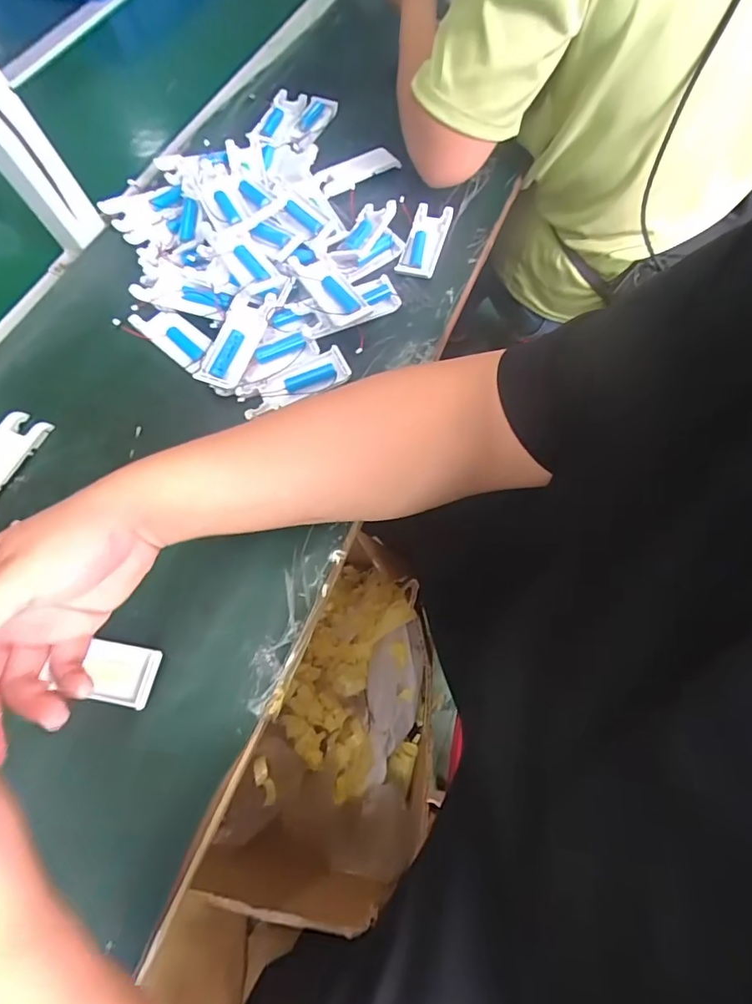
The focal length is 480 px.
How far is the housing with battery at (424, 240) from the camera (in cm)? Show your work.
Opposite edges: (447, 206), (420, 277)
Physical span: about 8.2 cm
Span in pixels = sqrt((447 - 420)^2 + (277 - 206)^2) = 76 px
Depth = focal length * physical span / span in pixels = 480 * 8.2 / 76 = 51.8 cm
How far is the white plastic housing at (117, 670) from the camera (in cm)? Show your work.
Opposite edges: (83, 663), (155, 679)
Physical span: about 5.5 cm
Span in pixels = sqrt((155 - 83)^2 + (679 - 663)^2) = 74 px
Depth = focal length * physical span / span in pixels = 480 * 5.5 / 74 = 35.7 cm
